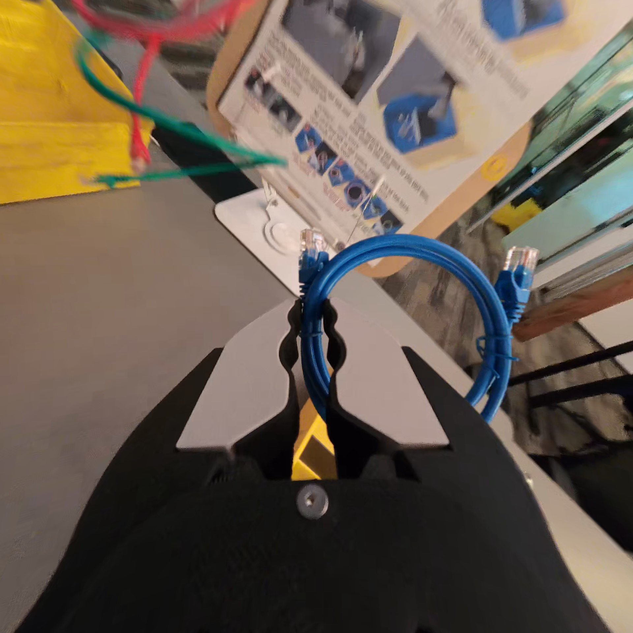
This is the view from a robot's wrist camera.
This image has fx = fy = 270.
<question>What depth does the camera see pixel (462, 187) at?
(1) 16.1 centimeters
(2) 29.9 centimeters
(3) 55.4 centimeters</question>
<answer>2</answer>
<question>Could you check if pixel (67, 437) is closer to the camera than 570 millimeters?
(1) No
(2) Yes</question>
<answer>2</answer>
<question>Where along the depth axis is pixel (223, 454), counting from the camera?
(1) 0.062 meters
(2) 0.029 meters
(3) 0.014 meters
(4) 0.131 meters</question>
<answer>1</answer>
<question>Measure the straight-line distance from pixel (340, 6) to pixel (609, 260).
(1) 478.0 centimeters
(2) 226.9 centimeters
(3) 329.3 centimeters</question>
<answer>1</answer>
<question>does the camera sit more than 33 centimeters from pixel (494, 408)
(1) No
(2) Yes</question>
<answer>1</answer>
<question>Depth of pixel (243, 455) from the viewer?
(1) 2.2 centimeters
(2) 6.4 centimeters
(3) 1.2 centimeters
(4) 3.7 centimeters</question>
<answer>2</answer>
